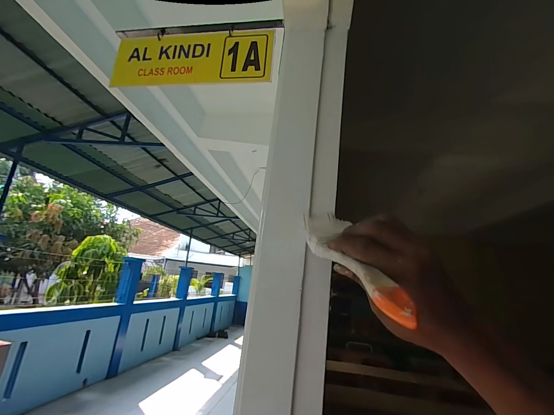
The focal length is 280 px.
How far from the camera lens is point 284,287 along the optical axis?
0.360 meters

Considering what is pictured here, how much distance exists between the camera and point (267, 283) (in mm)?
364

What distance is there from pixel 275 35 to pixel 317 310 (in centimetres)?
46.8

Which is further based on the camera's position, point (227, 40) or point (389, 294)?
point (227, 40)

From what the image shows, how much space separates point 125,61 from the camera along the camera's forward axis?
53.4cm

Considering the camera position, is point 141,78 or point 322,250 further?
point 141,78

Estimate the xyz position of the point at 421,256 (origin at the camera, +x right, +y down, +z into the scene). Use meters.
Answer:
(0.128, 0.043, 0.251)

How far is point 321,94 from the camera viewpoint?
437mm

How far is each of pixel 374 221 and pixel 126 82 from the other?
1.646 ft

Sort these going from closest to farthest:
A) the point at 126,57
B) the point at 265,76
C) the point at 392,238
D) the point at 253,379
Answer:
the point at 392,238 → the point at 253,379 → the point at 265,76 → the point at 126,57

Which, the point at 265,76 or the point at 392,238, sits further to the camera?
the point at 265,76

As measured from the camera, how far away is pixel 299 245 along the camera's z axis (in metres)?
0.371

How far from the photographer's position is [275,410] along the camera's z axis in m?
0.324

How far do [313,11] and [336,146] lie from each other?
229 millimetres

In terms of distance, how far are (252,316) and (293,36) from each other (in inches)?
17.39

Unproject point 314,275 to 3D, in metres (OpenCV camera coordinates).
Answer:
(0.048, 0.088, 0.365)

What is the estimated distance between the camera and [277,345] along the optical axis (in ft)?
1.121

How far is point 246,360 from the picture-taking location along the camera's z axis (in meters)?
0.343

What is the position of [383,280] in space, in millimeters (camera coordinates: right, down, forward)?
(88, 60, 236)

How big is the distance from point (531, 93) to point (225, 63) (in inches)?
19.81

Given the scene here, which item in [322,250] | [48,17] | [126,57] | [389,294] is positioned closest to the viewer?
[389,294]

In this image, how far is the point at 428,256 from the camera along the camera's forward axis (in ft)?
0.833

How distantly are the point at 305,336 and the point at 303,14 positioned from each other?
482 millimetres
